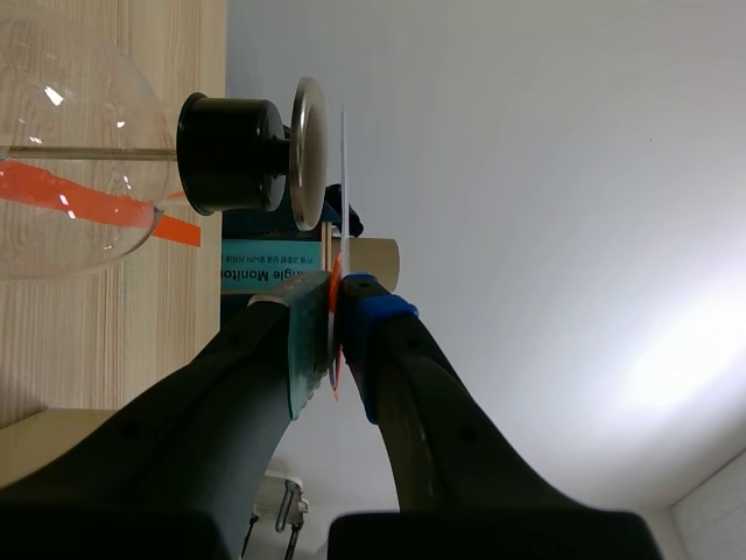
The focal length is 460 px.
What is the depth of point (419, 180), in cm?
102.4
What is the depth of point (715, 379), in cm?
151.4
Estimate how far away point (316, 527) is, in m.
2.39
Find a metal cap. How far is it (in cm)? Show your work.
Location: (305, 153)
Endpoints: (308, 77), (308, 230)
Size in pixels = 230 - 77 = 153 px
Physical size ≈ 4.7 cm
Distance = focal length · physical size / size in pixels = 460 · 4.7 / 153 = 14.1 cm
